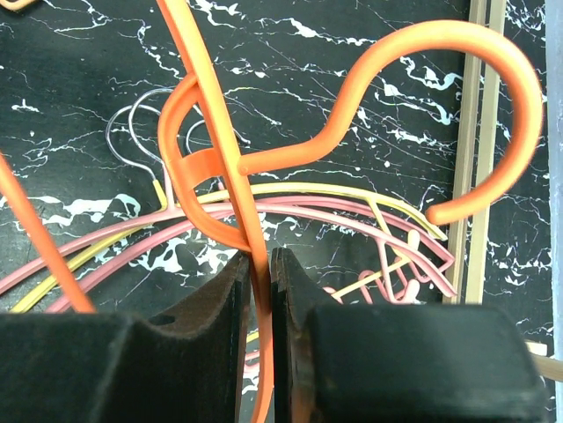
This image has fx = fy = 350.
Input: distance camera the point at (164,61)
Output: 28.4 centimetres
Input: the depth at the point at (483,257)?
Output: 33.4 centimetres
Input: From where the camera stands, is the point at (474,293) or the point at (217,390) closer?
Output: the point at (217,390)
